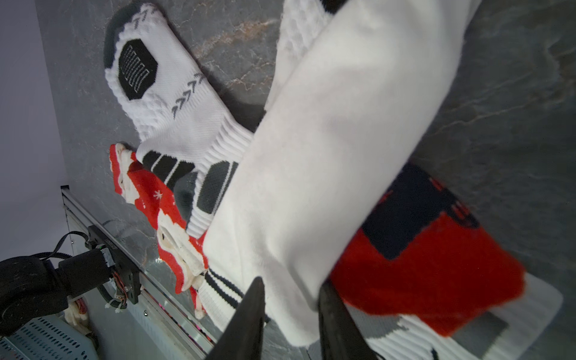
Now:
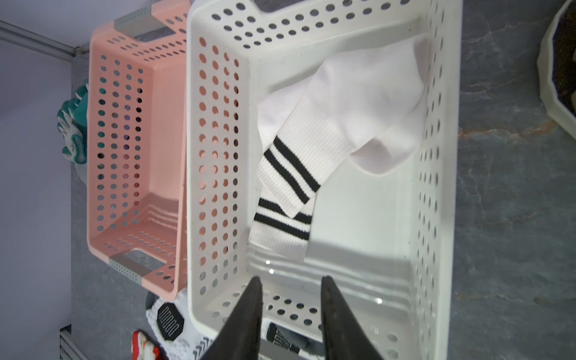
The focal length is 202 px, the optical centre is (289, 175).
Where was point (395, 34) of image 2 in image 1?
out of view
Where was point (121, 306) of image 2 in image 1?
[97, 122]
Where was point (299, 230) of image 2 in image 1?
out of view
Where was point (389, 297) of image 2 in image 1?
out of view
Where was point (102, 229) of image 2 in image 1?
out of view
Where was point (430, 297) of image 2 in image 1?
out of view
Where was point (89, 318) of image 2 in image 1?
[76, 159]
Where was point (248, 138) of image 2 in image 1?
out of view
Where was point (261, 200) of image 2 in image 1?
out of view
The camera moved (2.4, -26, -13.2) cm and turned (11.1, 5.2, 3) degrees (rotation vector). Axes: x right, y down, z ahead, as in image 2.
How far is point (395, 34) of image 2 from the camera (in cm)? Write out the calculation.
In image 1: out of view, so can't triangulate
Estimated depth: about 17.9 cm
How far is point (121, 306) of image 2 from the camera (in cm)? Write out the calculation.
In image 1: (97, 122)
Lens distortion: small, but non-square pixels can throw off triangulation
Estimated depth: about 42.7 cm
